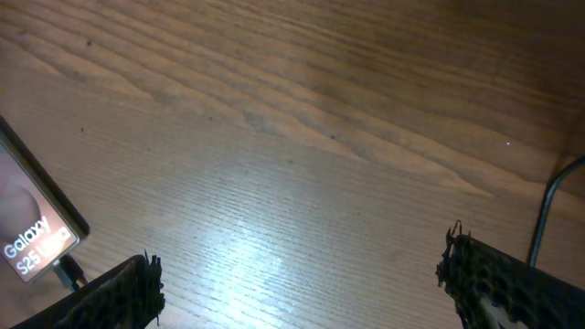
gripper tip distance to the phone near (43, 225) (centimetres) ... 28.2
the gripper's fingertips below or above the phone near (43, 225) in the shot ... below
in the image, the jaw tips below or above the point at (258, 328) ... above
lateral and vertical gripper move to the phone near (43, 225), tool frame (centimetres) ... left 22.4, then down 9.1
